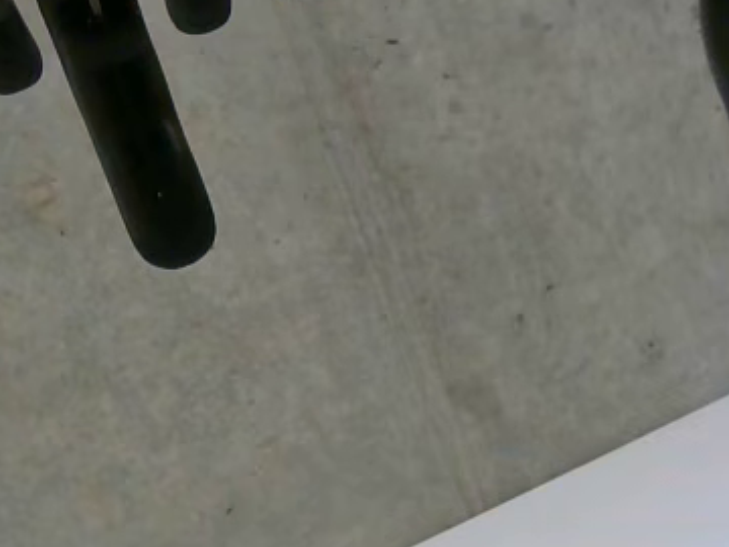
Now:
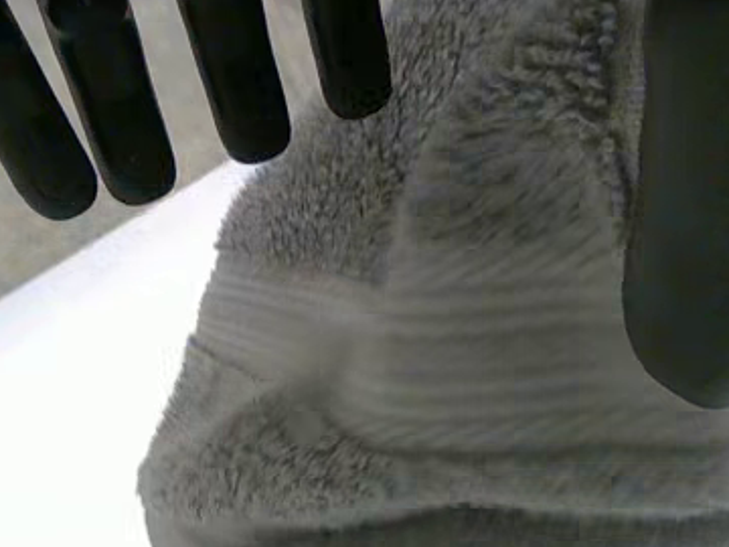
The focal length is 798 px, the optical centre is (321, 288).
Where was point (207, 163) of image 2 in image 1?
out of view
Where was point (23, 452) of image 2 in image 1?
out of view
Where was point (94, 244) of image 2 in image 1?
out of view
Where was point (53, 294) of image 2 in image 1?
out of view
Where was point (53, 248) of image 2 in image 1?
out of view
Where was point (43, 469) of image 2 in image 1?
out of view
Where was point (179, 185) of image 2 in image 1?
out of view
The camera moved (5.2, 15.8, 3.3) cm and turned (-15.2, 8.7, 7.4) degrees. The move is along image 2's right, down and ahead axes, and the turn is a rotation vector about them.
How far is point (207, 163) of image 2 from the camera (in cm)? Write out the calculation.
Same point in image 1: out of view, so can't triangulate
Depth ≈ 71.3 cm
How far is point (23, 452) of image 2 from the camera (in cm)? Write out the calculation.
Same point in image 1: out of view, so can't triangulate
Depth ≈ 43.1 cm
